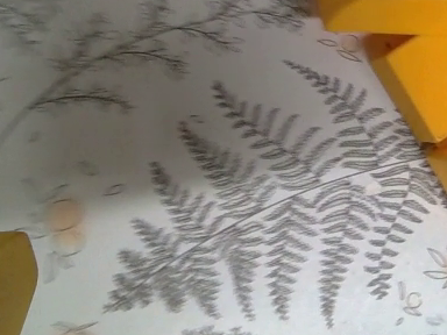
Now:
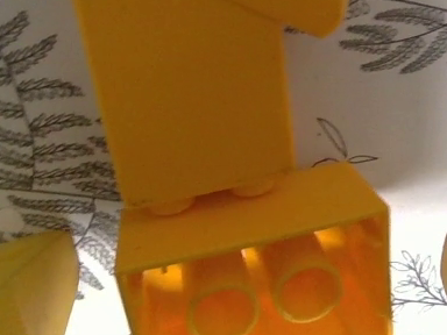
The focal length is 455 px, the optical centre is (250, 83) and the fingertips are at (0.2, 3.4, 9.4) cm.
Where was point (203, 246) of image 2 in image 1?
out of view
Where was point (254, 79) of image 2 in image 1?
out of view
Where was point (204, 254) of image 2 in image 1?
out of view
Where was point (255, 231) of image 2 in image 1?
out of view
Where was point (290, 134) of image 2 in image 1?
out of view
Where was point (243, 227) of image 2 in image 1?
out of view
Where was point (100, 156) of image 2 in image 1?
[402, 138]
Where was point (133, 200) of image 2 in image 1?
[439, 136]
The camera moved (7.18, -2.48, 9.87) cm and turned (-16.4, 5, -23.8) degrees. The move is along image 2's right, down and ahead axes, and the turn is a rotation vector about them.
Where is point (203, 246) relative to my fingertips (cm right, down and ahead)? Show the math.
In image 1: out of view, so can't triangulate
Depth by eye ≈ 7.5 cm
Right of the camera = (x - centre x) · depth / focal length = (203 - 250) · 7.5 / 455 = -0.8 cm
Down from the camera = (y - centre y) · depth / focal length = (246 - 83) · 7.5 / 455 = 2.7 cm
From the fingertips = (right, down, depth) - fingertips = (-0.8, 2.7, 7.5) - (0.2, 3.4, 9.4) = (-1.0, -0.7, -1.9) cm
If I closed now, would that point be between the fingertips? maybe
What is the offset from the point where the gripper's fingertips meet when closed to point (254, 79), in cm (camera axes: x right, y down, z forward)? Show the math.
In image 1: out of view, so can't triangulate
Depth by eye ≈ 7.5 cm
Right of the camera = (x - centre x) · depth / focal length = (254 - 250) · 7.5 / 455 = 0.1 cm
Down from the camera = (y - centre y) · depth / focal length = (79 - 83) · 7.5 / 455 = -0.1 cm
From the fingertips = (right, down, depth) - fingertips = (0.1, -0.1, 7.5) - (0.2, 3.4, 9.4) = (-0.1, -3.5, -1.9) cm
If I closed now, would that point be between the fingertips? no
